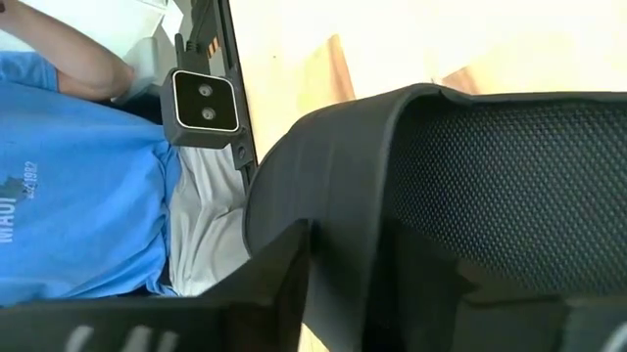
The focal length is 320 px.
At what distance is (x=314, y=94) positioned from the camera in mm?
190

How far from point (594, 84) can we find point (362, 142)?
3.13 inches

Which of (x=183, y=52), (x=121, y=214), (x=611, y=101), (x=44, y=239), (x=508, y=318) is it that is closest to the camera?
(x=508, y=318)

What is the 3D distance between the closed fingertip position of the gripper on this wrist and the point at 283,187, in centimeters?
4.0

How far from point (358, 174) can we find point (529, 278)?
0.220ft

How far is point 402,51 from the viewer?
0.490ft

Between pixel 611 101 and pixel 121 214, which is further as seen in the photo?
pixel 121 214

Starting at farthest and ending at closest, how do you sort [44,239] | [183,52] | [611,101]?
1. [44,239]
2. [183,52]
3. [611,101]

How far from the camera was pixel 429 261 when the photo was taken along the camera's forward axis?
0.073 m

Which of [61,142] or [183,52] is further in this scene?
[61,142]

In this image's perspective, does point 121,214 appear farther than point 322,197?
Yes

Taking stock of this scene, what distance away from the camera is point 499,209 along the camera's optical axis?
107mm

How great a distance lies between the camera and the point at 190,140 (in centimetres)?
21.7

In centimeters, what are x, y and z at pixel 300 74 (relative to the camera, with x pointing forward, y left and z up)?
(19.9, 1.2, 6.4)

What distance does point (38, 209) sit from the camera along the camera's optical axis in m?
0.555

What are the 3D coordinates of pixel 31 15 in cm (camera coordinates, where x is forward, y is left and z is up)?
(49.0, 44.8, 25.2)

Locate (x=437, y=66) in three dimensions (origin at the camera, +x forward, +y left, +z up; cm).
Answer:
(13.7, -5.2, 4.8)

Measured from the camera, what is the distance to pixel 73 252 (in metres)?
0.581

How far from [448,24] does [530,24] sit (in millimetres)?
31

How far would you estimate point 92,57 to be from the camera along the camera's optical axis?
2.079 ft

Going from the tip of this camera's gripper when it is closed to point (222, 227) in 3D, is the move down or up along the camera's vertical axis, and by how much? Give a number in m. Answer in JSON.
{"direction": "down", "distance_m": 0.090}

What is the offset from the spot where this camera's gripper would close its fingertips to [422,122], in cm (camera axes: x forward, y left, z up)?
(0.8, -2.8, 3.9)

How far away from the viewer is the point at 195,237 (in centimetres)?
68.2

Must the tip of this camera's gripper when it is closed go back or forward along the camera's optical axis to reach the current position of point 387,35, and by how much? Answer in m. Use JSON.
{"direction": "forward", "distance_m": 0.046}

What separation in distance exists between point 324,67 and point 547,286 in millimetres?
147

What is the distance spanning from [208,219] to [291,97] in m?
0.553
